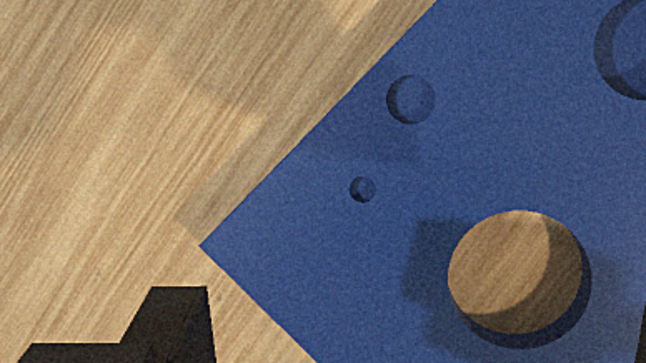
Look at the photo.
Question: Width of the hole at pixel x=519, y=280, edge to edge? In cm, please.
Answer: Approx. 4.3 centimetres

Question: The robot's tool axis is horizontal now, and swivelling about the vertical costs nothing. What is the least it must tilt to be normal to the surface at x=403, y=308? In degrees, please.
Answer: Approx. 90°

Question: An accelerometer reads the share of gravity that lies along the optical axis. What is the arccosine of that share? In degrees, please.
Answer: Approx. 13°

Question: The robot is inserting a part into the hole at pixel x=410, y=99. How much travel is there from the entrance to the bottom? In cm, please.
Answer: Approx. 0.4 centimetres

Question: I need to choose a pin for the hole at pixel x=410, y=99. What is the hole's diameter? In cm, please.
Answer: Approx. 1.5 centimetres

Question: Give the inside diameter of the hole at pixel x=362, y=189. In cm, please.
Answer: Approx. 0.8 centimetres

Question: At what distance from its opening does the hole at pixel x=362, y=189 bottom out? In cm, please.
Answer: Approx. 0.3 centimetres

